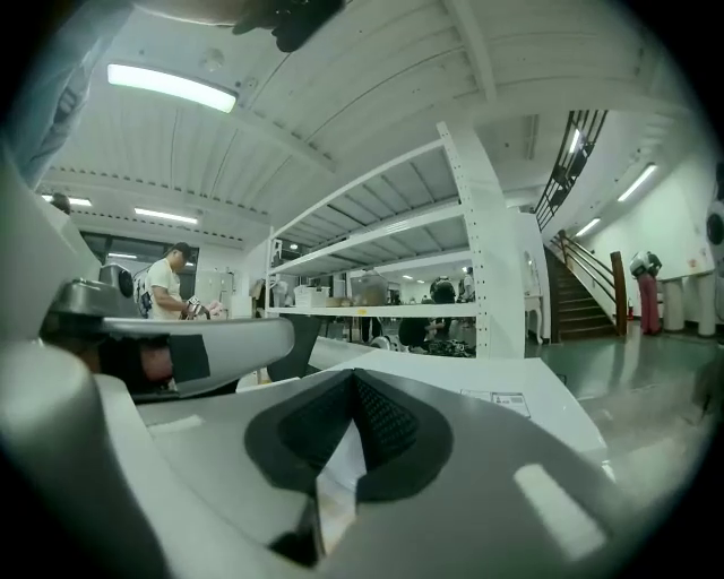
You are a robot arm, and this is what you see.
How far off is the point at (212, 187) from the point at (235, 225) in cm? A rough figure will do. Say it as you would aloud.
one hundred fifty-seven centimetres

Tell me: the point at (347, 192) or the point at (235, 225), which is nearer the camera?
the point at (347, 192)

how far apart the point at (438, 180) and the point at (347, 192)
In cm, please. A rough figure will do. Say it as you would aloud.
sixty-three centimetres

